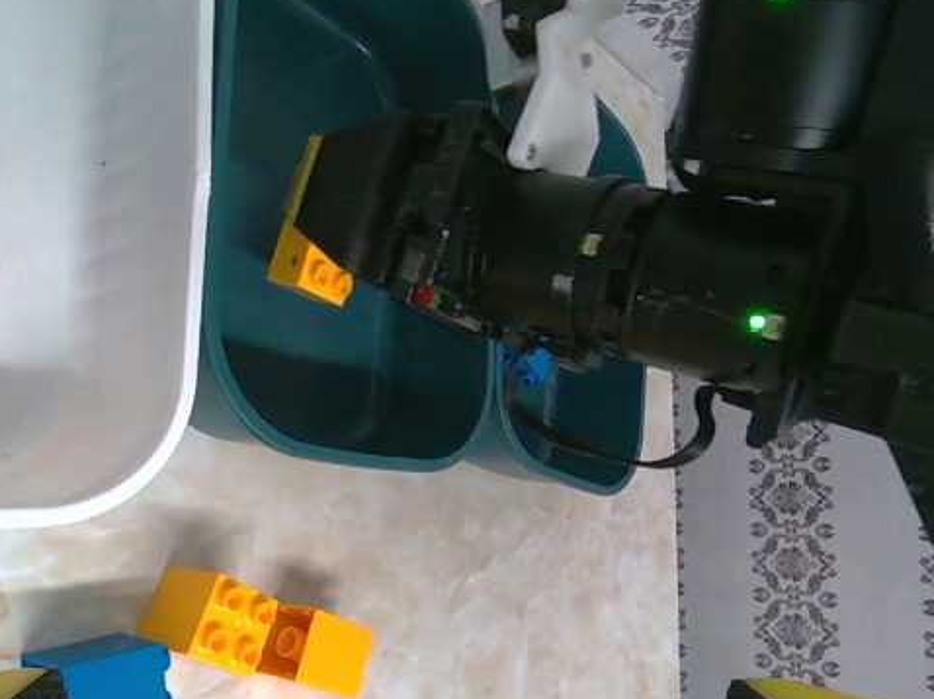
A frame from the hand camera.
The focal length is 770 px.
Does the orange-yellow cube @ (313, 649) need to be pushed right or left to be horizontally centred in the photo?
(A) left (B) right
(B)
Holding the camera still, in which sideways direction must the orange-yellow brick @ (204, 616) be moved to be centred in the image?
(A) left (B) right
(B)
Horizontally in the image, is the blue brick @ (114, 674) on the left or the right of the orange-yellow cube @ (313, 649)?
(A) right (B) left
(B)
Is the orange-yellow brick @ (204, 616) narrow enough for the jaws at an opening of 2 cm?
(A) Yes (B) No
(B)
